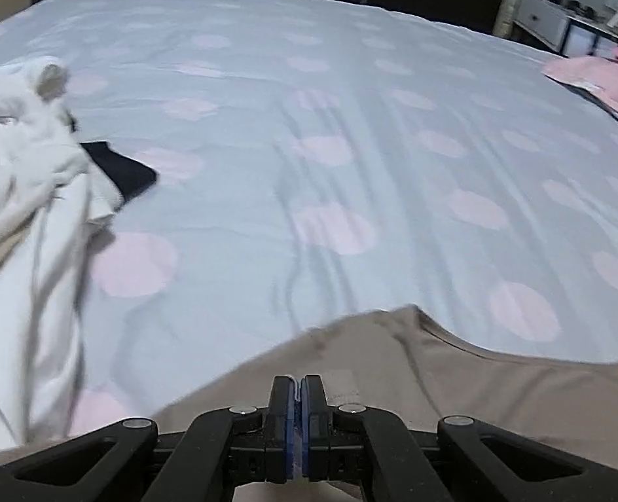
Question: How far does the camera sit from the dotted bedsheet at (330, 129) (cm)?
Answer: 58.8

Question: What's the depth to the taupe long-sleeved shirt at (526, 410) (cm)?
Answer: 30.2

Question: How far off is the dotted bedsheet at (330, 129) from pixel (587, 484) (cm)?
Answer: 55.8

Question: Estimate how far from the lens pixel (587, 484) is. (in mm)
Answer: 62

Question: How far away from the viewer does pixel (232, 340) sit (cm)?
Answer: 31.8

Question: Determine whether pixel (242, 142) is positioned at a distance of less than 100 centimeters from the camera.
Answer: yes

